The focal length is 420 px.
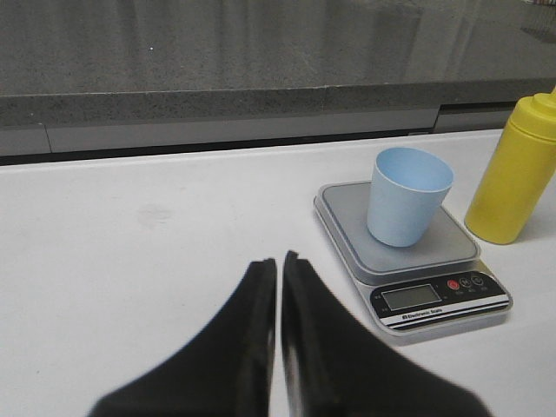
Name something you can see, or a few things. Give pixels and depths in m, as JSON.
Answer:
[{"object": "scale", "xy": [407, 252], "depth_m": 0.435}]

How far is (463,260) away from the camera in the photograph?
0.436m

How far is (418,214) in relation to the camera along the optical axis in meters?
0.400

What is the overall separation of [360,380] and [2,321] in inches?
16.16

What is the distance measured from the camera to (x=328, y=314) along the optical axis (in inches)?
3.42

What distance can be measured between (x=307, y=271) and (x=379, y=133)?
0.635 meters

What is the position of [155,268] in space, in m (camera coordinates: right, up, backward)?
(-0.126, -0.081, -0.437)

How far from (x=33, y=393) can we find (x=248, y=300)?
0.322m

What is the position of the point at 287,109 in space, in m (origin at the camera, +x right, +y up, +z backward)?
(0.013, 0.115, -0.611)

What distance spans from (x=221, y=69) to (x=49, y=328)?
40.5cm

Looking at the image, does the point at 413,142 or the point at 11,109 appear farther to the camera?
the point at 413,142

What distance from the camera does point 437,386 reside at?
0.062m

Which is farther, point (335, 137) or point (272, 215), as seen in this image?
point (335, 137)

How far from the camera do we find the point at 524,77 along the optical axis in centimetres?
71.2

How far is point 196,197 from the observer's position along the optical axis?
536mm

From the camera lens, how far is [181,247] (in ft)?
1.526

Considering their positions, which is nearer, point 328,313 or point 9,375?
point 328,313

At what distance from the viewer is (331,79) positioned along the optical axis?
24.95 inches
